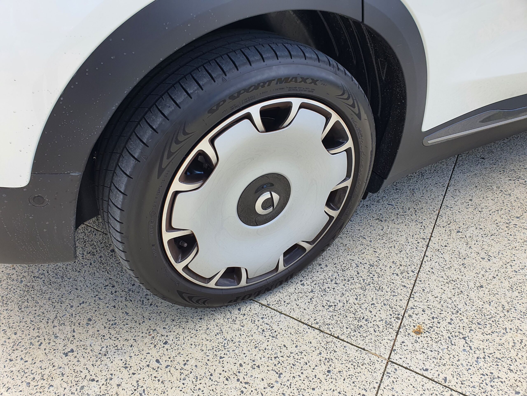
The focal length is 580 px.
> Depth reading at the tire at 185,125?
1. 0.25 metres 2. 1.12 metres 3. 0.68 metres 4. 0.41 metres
2
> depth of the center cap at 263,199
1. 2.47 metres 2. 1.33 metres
2
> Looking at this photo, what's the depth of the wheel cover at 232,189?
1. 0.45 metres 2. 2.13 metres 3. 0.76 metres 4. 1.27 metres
4
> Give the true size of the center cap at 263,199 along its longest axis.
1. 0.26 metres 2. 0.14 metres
2
